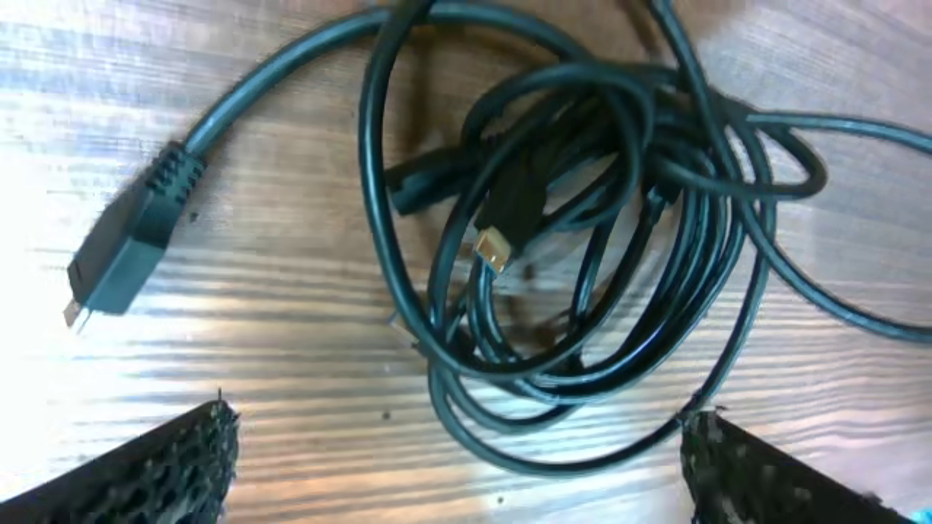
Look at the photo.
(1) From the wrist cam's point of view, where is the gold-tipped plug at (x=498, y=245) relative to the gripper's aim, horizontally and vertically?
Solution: 0.008 m to the right; 0.026 m up
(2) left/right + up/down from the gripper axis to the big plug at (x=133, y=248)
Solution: 0.073 m to the left; 0.030 m up
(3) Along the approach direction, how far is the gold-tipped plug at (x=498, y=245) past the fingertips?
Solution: ~0.032 m
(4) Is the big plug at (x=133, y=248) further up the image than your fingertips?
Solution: yes
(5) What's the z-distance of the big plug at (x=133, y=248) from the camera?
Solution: ~0.103 m
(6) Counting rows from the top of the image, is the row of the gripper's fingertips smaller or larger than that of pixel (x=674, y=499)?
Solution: smaller
